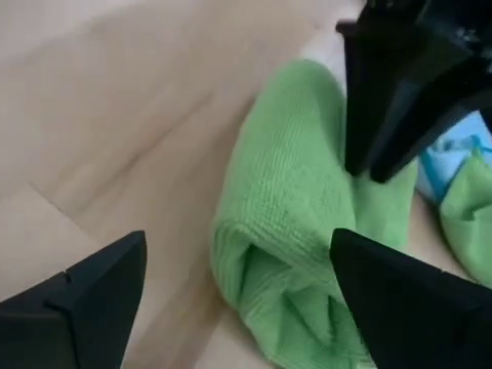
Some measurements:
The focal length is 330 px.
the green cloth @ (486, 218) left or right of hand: right
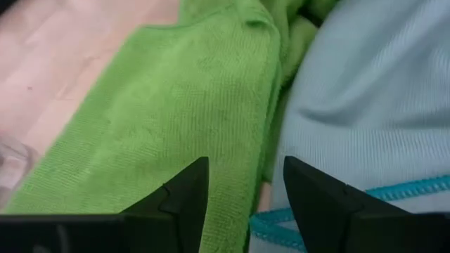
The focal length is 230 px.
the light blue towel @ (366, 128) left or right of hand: right
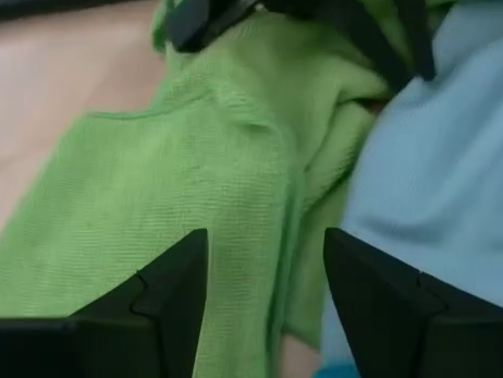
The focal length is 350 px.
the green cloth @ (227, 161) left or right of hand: left
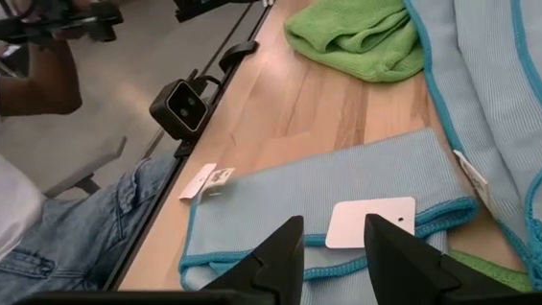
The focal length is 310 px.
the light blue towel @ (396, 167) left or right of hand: right
